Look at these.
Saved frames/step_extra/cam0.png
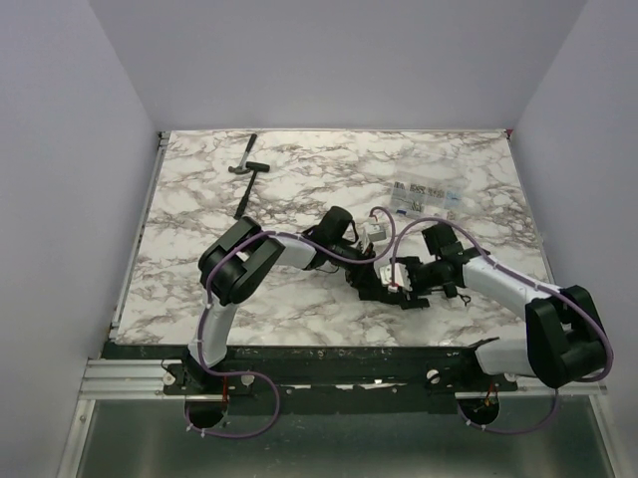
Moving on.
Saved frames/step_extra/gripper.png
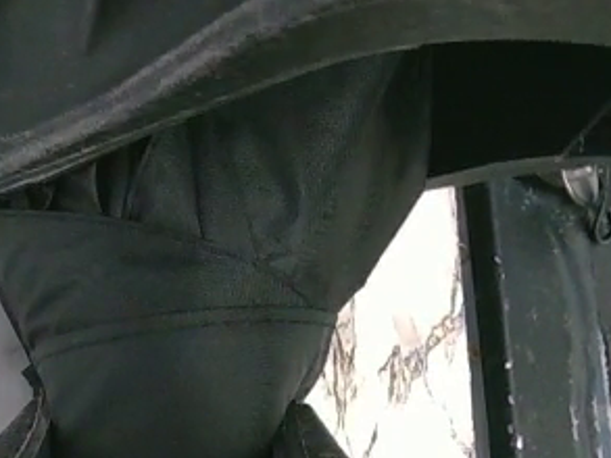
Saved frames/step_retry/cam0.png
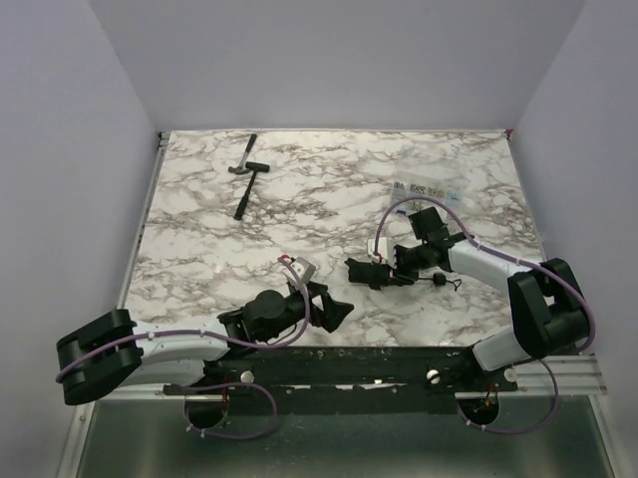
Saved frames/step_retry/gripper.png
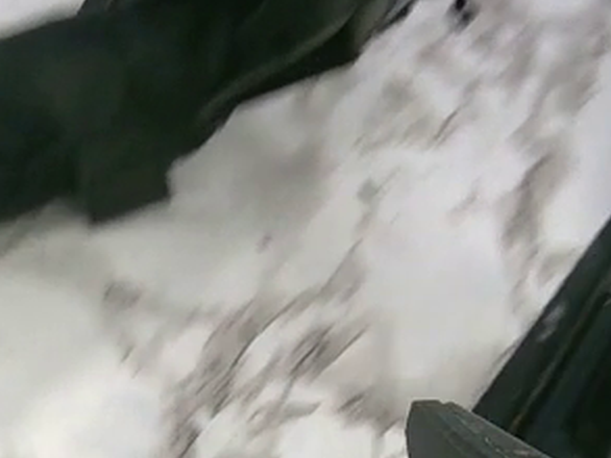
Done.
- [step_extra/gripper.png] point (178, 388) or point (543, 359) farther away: point (543, 359)
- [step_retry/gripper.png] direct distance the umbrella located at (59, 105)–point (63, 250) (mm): 58
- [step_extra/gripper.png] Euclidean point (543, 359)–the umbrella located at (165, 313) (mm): 212
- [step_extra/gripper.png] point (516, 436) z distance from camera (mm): 275
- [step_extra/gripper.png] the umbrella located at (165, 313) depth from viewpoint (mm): 116
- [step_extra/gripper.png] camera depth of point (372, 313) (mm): 231
